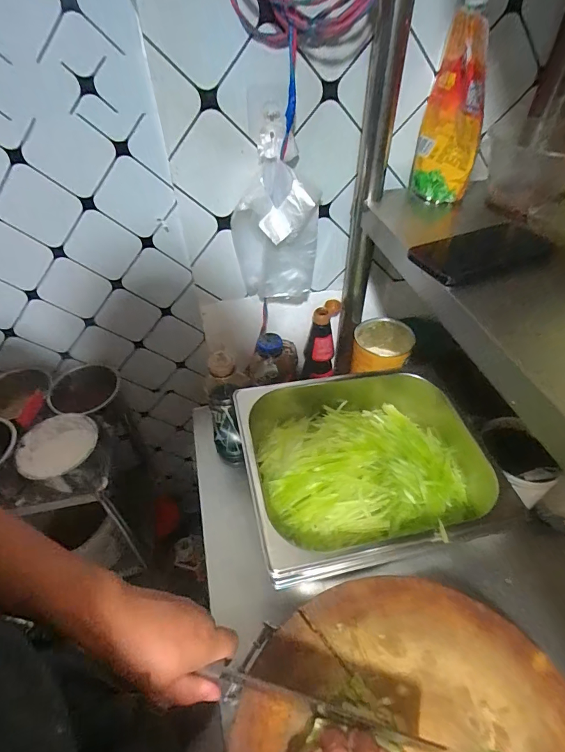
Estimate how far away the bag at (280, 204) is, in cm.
56.0
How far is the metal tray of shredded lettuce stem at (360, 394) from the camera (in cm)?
56.5
